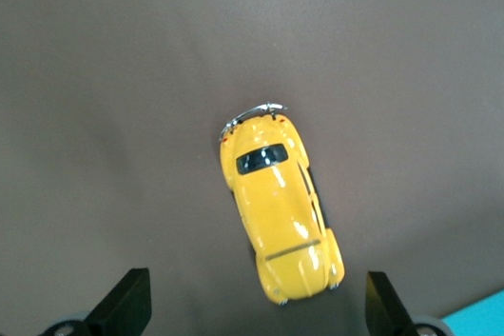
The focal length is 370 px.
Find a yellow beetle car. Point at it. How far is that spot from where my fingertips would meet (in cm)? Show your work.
Where the fingertips would meet: pixel (261, 279), depth ≈ 16.4 cm
Yellow beetle car: pixel (262, 153), depth ≈ 18.7 cm
Ahead = object depth − fingertip depth = 18.7 − 16.4 = 2.3 cm
Right of the fingertips ≈ -0.1 cm
Down from the fingertips ≈ -5.5 cm
Total distance = √(ahead² + right² + down²) = √(2.3² + (-0.1)² + (-5.5)²) = 6.0 cm
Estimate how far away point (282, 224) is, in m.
0.189
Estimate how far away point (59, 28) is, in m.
0.201
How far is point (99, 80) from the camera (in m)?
0.205
